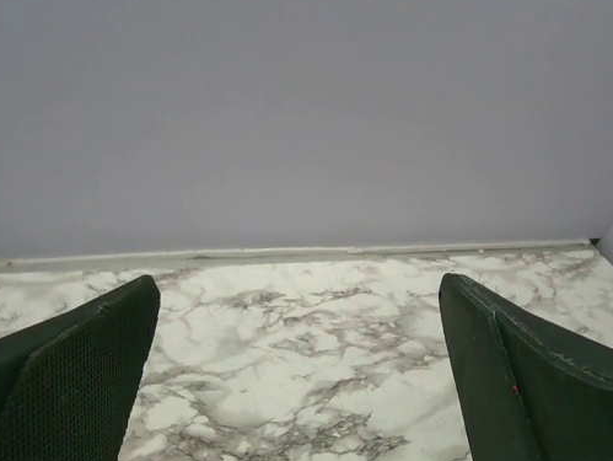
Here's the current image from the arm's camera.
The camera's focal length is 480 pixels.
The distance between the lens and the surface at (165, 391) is 599 millimetres.
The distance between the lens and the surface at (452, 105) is 720 millimetres.
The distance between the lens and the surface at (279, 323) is 706 millimetres.
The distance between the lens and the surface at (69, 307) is 678 millimetres.
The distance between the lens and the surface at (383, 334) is 715 millimetres.
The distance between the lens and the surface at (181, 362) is 635 millimetres.
